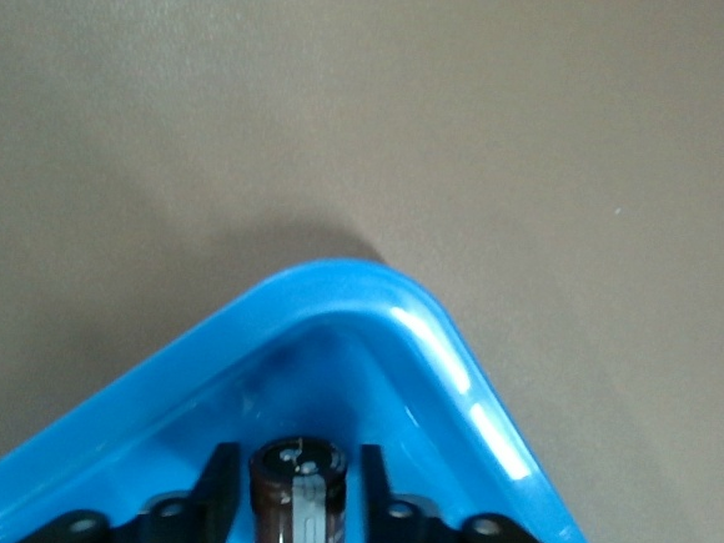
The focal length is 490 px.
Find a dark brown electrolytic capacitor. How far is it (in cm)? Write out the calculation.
Location: (297, 473)
Edge pixels: (255, 518), (343, 518)
Apparent size = 343 − 255 = 88 px
Real size ≈ 2.5 cm
Distance from the camera = focal length × real size / apparent size = 490 × 2.5 / 88 = 13.9 cm
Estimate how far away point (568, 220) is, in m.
0.158
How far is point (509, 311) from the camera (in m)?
0.162
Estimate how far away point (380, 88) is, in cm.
14.3
